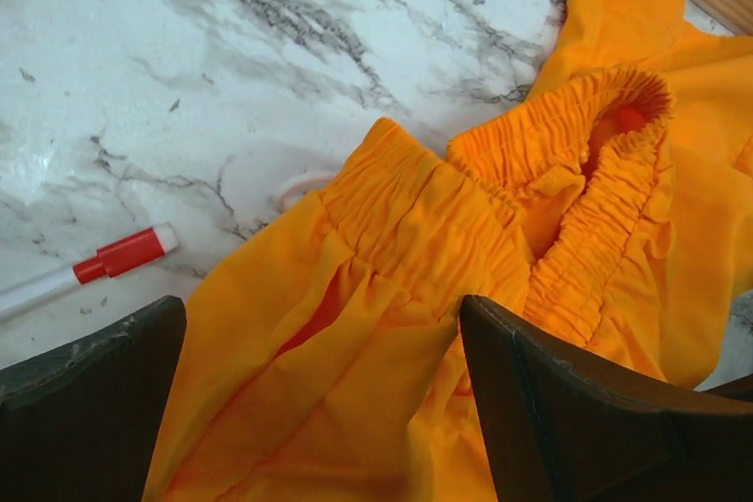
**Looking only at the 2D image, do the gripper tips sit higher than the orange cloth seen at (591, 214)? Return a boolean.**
False

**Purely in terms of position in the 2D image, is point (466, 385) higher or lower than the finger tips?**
Lower

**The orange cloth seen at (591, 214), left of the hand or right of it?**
Right

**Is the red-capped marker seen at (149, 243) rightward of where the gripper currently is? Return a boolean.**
False

